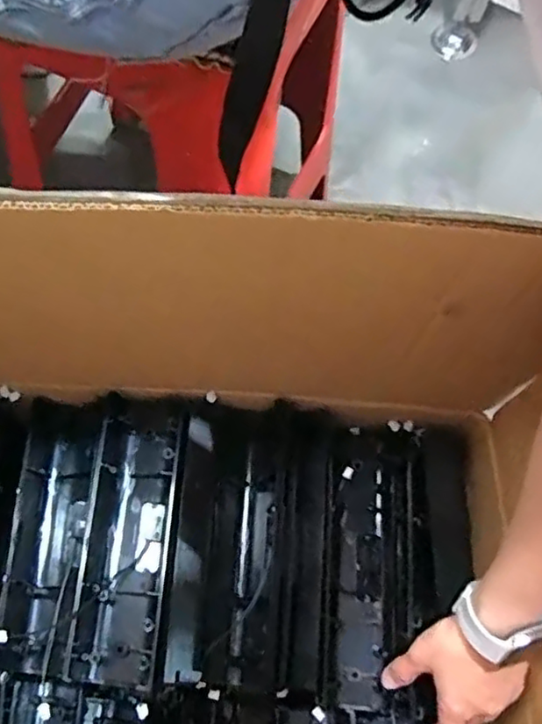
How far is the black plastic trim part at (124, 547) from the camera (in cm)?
55.3
